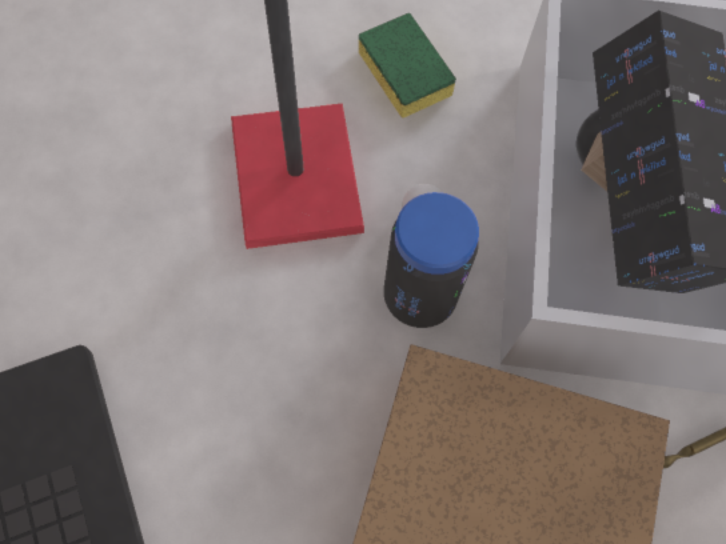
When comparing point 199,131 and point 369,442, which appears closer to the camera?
point 369,442

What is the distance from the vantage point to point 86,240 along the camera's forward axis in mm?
677

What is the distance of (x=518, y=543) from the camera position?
0.522 m

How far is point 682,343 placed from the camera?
1.767 feet

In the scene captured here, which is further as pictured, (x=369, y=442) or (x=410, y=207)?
(x=369, y=442)

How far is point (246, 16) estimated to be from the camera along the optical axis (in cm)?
76.9

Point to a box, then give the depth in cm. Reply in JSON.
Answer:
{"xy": [673, 158], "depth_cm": 53.8}

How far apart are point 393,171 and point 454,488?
11.76 inches

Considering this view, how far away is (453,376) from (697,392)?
0.224m

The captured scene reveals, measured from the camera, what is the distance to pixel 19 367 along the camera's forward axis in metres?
0.622

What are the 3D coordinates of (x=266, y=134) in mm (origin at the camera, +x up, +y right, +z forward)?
(125, -87, 703)

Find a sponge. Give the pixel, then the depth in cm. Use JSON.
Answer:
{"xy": [406, 64], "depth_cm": 72.0}

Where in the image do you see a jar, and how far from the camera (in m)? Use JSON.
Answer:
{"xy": [430, 259], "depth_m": 0.531}

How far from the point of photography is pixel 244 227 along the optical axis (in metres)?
0.669

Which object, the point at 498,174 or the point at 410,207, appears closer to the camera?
the point at 410,207

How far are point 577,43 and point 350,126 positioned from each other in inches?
8.58

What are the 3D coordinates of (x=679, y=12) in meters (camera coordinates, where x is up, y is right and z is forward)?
(0.217, 0.265, 0.646)

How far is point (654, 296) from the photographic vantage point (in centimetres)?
66.6

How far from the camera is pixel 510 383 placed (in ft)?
1.844

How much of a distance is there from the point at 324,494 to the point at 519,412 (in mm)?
165
